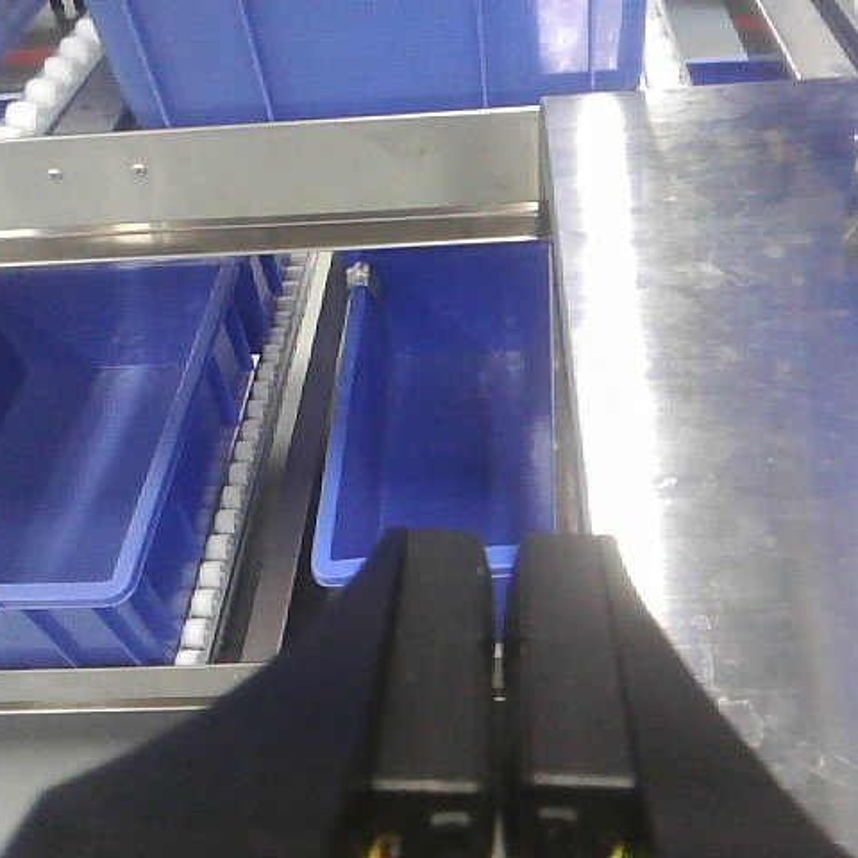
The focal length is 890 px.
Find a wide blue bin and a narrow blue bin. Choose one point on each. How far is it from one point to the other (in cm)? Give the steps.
Wide blue bin: pixel (218, 61), depth ≈ 52.2 cm
Narrow blue bin: pixel (442, 442), depth ≈ 104.0 cm
Difference across the image ≈ 27.8 cm
Depth difference = 104.0 − 52.2 = 51.8 cm
Total distance = √(difference across the image² + depth difference²) = √(27.8² + 51.8²) = 58.8 cm
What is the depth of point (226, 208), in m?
0.580
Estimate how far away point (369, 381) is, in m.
0.982
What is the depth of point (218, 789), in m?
0.066
